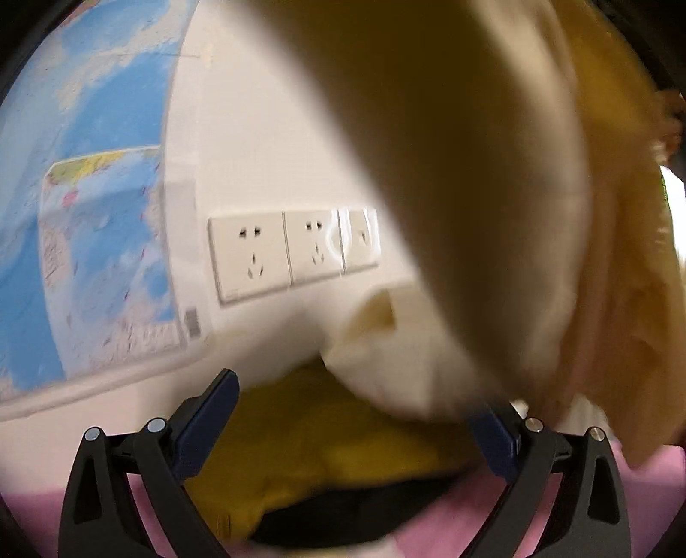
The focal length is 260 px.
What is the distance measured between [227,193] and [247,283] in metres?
0.099

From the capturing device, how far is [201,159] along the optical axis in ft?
0.711

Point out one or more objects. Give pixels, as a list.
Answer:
- cream garment (472, 215)
- wall map (86, 215)
- pink bedsheet (654, 493)
- mustard-yellow garment (326, 447)

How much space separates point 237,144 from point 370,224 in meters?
0.235

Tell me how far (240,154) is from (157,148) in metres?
0.095

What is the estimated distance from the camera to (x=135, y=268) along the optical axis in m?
0.184

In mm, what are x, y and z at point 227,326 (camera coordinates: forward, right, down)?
(256, -120, 38)

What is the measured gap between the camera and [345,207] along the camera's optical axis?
363mm

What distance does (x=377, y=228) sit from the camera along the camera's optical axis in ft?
1.361

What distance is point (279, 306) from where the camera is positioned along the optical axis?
301 mm

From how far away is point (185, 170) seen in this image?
0.207 m

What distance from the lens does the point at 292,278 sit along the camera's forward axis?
310 millimetres

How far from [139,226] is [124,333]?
0.326 feet

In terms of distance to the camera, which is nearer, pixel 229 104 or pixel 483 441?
pixel 483 441

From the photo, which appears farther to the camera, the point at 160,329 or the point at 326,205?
the point at 326,205

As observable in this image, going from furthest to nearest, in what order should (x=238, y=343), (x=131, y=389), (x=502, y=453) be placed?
(x=238, y=343)
(x=131, y=389)
(x=502, y=453)

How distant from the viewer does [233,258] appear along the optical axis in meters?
0.257

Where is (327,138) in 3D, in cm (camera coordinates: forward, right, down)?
(32.7, -2.0, -21.4)
